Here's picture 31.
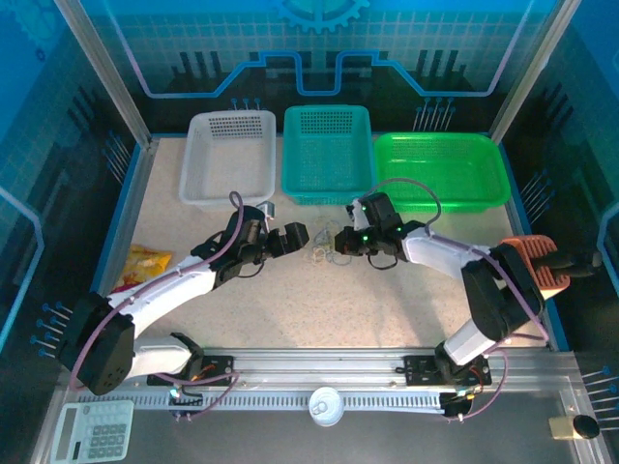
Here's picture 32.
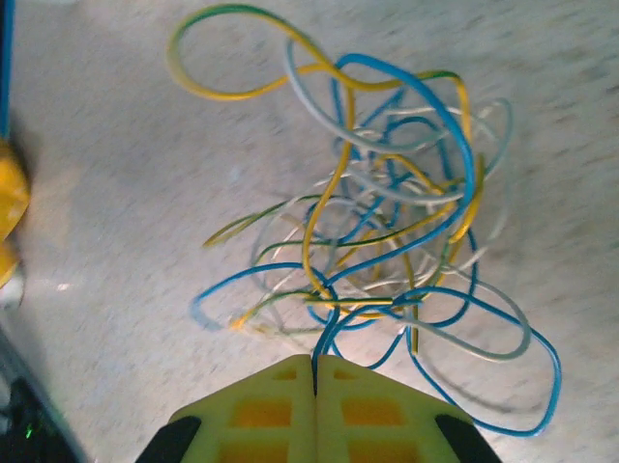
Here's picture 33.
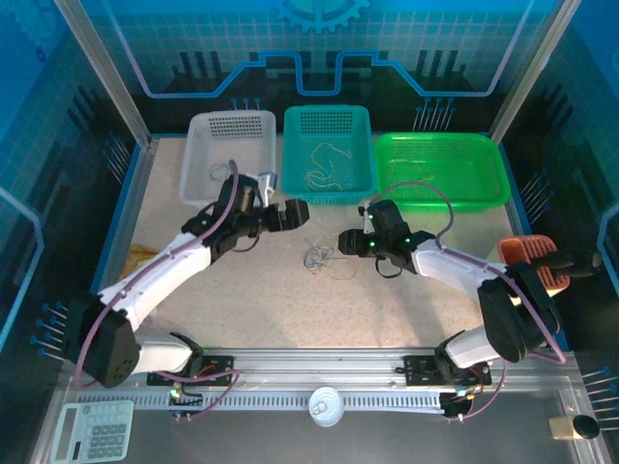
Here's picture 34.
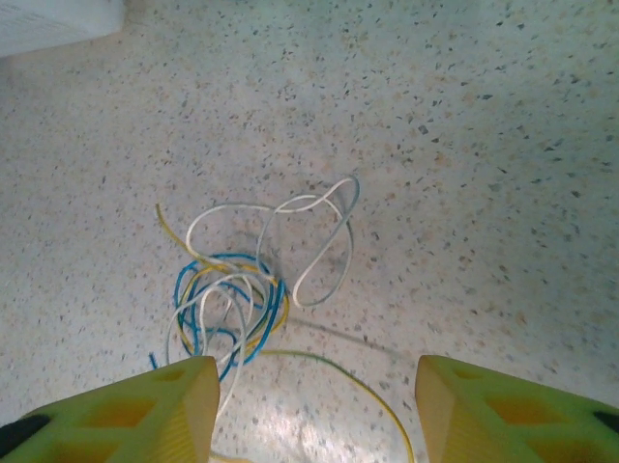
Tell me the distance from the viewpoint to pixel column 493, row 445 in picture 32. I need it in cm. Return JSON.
{"result_cm": 13.3}

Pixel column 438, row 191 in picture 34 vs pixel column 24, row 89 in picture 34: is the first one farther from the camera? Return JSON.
{"result": false}

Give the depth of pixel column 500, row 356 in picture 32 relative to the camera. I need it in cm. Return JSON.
{"result_cm": 13.1}

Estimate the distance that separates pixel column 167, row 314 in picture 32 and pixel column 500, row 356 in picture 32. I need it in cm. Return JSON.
{"result_cm": 20.9}

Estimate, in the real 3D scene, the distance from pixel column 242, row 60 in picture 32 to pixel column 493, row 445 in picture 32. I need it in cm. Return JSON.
{"result_cm": 21.7}

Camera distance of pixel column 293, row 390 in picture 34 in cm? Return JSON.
{"result_cm": 18.1}

